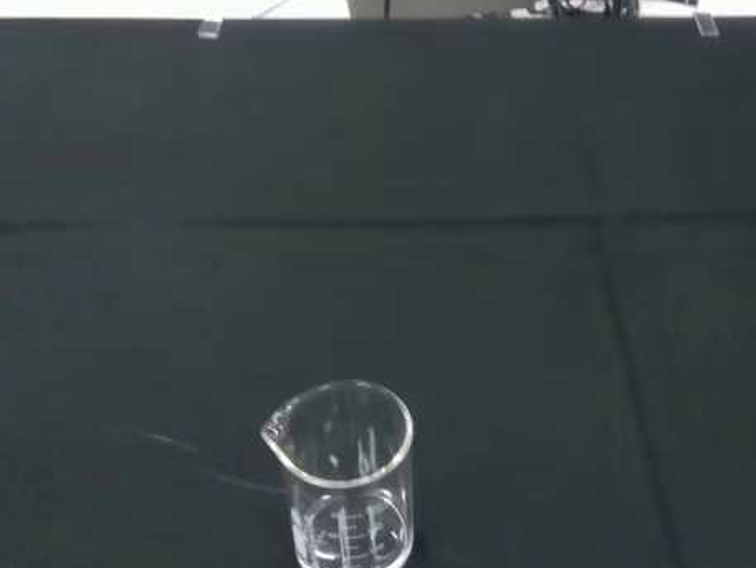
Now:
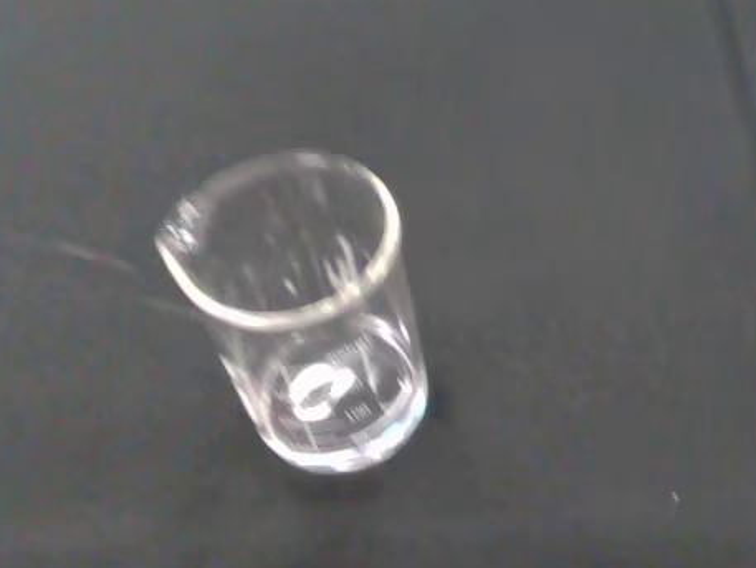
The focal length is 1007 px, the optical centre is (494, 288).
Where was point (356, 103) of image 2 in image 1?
[359, 335]
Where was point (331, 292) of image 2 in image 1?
[362, 468]
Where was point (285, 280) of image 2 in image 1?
[332, 457]
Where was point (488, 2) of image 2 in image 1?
[450, 266]
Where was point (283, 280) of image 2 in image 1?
[330, 457]
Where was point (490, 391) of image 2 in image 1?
[458, 540]
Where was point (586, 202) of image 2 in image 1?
[520, 412]
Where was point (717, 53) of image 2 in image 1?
[607, 312]
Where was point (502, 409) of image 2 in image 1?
[466, 552]
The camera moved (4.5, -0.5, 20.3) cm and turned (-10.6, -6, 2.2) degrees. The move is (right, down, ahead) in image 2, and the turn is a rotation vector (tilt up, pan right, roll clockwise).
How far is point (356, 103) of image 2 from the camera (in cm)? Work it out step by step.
In image 1: (359, 335)
Lens distortion: small
Corrected for the turn = (359, 335) rotated by (10.6, 6, -2.2) degrees = (463, 151)
Parallax in x = 463 - 356 = 107 px
Pixels from centre = 463 - 494 = -31 px
Depth = (focal length × move right - pixels from centre × move ahead) / parallax = (1007 × 4.5 - (-31) × 20.3) / 107 = (4531.5 - (-629.3)) / 107 = 5160.8 / 107 = 48.2 cm
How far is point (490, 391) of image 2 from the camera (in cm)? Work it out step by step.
In image 1: (458, 540)
Lens distortion: small
Corrected for the turn = (458, 540) rotated by (10.6, 6, -2.2) degrees = (569, 348)
Parallax in x = 569 - 490 = 79 px
Pixels from centre = 569 - 494 = 75 px
Depth = (focal length × move right - pixels from centre × move ahead) / parallax = (1007 × 4.5 - 75 × 20.3) / 79 = (4531.5 - 1522.5) / 79 = 3009 / 79 = 38.1 cm
